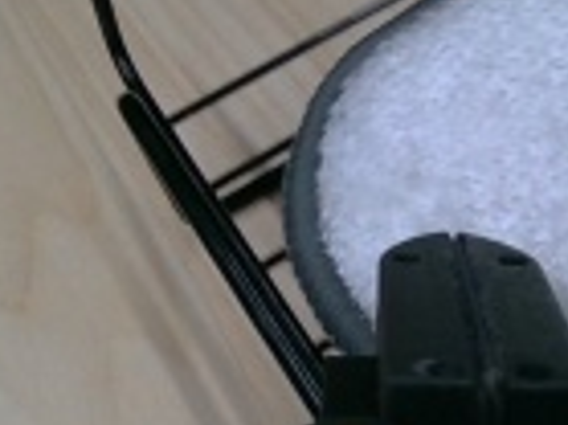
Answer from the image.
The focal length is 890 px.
Prompt: Given the spot at pixel column 38, row 161 and the spot at pixel column 529, row 402, return the one farther from the camera. Answer in a sentence.
Response: Comparing the spot at pixel column 38, row 161 with the spot at pixel column 529, row 402, the object at greater depth is the spot at pixel column 38, row 161.

Prompt: Compare the depth of the spot at pixel column 418, row 267 and the spot at pixel column 112, row 259; which is closer to the camera? Answer in a sentence.
Response: From the camera's viewpoint, the closer of the spot at pixel column 418, row 267 and the spot at pixel column 112, row 259 is the spot at pixel column 418, row 267.

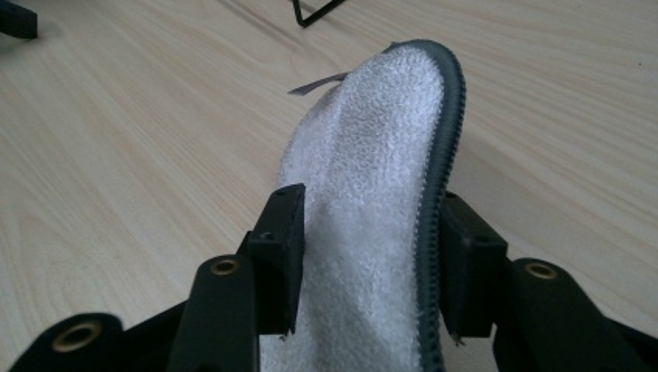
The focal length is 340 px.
Prompt: Given the spot at pixel column 533, row 28 and the spot at pixel column 536, row 330, return the one farther from the camera. Answer in a sentence.
Response: Comparing the spot at pixel column 533, row 28 with the spot at pixel column 536, row 330, the object at greater depth is the spot at pixel column 533, row 28.

Prompt: Compare the depth of the spot at pixel column 404, row 324 and the spot at pixel column 199, row 117; which is closer to the camera? Answer in a sentence.
Response: From the camera's viewpoint, the closer of the spot at pixel column 404, row 324 and the spot at pixel column 199, row 117 is the spot at pixel column 404, row 324.

